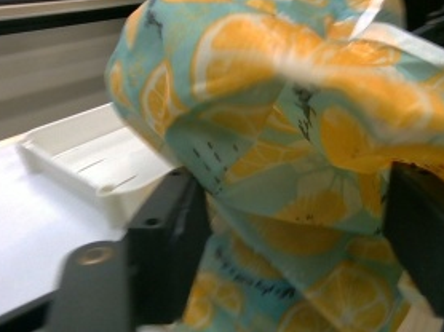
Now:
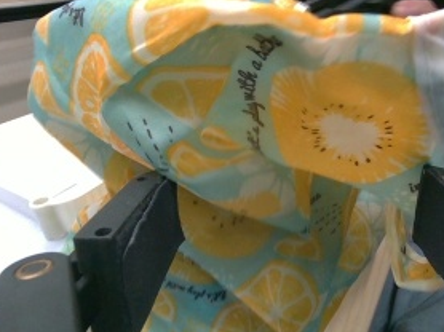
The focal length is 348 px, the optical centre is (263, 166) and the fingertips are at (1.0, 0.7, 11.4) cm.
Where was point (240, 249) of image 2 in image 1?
[312, 248]
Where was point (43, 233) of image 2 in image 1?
[107, 222]
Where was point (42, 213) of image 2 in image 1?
[107, 201]
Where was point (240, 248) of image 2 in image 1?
[312, 246]
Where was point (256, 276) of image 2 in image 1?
[327, 277]
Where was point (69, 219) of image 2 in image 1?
[131, 208]
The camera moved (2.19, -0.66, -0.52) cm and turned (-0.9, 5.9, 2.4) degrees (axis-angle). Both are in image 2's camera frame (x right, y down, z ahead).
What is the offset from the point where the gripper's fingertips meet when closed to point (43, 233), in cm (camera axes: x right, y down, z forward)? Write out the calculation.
Same point in image 1: (107, 222)
Lens distortion: small
With the camera's turn undone = (107, 222) rotated by (0.9, -5.9, -2.4) degrees = (65, 227)
Parallax in x = 65 − 43 = 22 px
Pixels from centre = 65 − 263 = -198 px
Depth = (focal length × move right − pixels from centre × move ahead) ÷ parallax = (348 × 2.19 − (-198) × (-0.52)) ÷ 22 = (762.12 − 102.96) ÷ 22 = 659.16 ÷ 22 = 30.0 cm
Right of the camera ≈ -19.1 cm
Down from the camera ≈ 5.9 cm
From the fingertips = (right, down, depth) − fingertips = (-19.1, 5.9, 30.0) − (1.0, 0.7, 11.4) = (-20.1, 5.2, 18.6) cm
Is that point where the fingertips would close? no
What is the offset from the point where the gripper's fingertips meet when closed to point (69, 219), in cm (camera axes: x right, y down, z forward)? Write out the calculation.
Same point in image 1: (131, 208)
Lens distortion: small, but the shift is too small to rely on once the turn is undone
Depth ≈ 29.1 cm
Right of the camera ≈ -16.4 cm
Down from the camera ≈ 4.5 cm
From the fingertips = (right, down, depth) − fingertips = (-16.4, 4.5, 29.1) − (1.0, 0.7, 11.4) = (-17.4, 3.8, 17.7) cm
Is that point where the fingertips would close? no
